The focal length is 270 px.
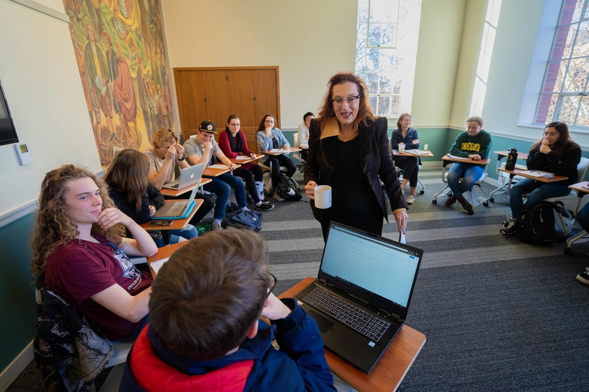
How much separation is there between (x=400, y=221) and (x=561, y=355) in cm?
144

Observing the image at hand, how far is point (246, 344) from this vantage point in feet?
2.00

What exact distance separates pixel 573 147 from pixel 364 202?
309cm

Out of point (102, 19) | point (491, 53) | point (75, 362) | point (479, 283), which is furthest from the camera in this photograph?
point (491, 53)

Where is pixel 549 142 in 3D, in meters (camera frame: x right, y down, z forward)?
(2.94, -0.62, 3.16)

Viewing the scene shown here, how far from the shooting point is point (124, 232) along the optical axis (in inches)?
62.4

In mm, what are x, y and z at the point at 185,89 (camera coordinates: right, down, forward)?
(-2343, -2299, 5910)

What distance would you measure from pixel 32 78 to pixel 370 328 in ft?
8.73

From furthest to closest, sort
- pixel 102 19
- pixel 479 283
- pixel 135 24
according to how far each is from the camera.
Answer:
pixel 135 24 → pixel 102 19 → pixel 479 283

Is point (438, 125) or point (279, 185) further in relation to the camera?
point (438, 125)

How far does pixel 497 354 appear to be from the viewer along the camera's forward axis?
68.2 inches

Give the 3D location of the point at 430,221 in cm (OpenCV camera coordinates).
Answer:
(182, 35, 368)

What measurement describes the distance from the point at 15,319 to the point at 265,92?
5366mm

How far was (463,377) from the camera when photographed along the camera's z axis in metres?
1.59

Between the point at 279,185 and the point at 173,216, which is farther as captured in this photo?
the point at 279,185

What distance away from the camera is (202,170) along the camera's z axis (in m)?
2.97

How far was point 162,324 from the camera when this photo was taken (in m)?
0.50

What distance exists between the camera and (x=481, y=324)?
1968 millimetres

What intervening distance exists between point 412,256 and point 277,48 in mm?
5806

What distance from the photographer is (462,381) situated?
157 centimetres

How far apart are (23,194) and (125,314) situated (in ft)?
4.76

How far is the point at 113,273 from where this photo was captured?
124 cm

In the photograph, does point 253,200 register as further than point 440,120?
No
